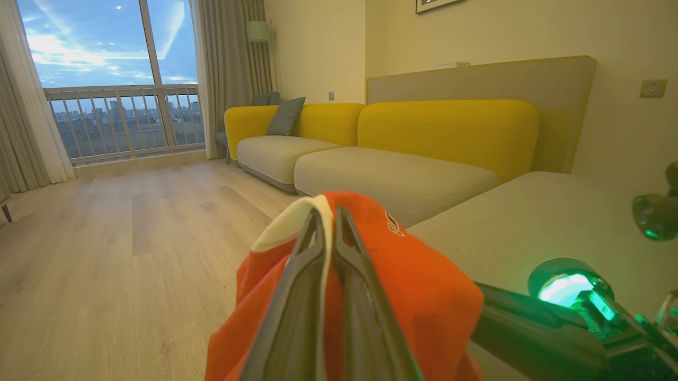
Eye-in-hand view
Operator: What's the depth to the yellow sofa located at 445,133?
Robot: 150.5 centimetres
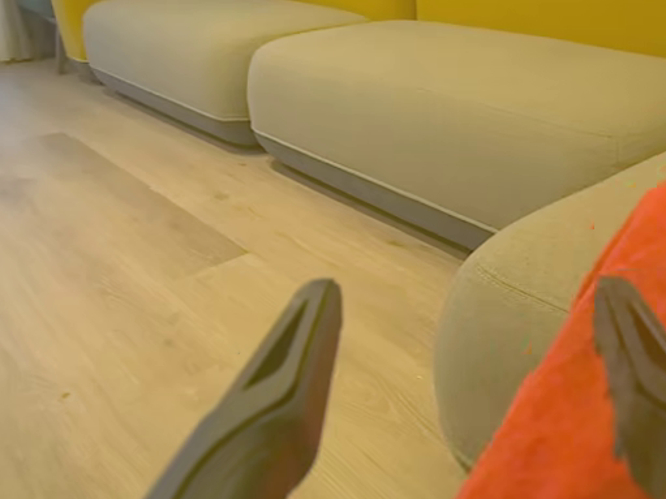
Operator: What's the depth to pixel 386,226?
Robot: 147.7 centimetres
